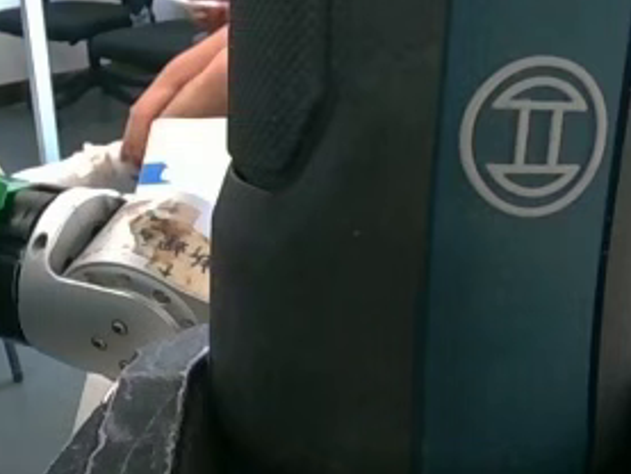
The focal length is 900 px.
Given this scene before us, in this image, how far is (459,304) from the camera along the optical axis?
66mm

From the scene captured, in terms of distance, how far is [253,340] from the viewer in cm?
7.3

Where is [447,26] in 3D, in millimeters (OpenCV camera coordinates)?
(9, -14, 61)

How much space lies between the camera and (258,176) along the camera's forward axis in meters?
0.069

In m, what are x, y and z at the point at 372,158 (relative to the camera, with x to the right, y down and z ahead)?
(0.004, -0.006, 0.064)

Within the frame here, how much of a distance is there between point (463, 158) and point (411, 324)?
1.3 cm

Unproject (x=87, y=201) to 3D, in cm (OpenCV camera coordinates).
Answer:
(-7.5, -1.1, 30.2)

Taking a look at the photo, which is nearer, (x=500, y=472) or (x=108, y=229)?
(x=500, y=472)

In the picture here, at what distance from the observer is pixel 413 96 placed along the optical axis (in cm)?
6.3

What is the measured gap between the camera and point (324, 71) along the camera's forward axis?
0.064m

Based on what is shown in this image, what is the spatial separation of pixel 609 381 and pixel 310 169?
3.0cm

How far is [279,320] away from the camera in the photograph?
0.232 feet

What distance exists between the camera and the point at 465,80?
62mm

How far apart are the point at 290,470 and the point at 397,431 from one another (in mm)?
10

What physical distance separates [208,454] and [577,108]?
4.3 cm

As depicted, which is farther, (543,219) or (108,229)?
(108,229)

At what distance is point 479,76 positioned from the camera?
0.203 feet

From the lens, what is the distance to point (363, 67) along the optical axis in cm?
6.3
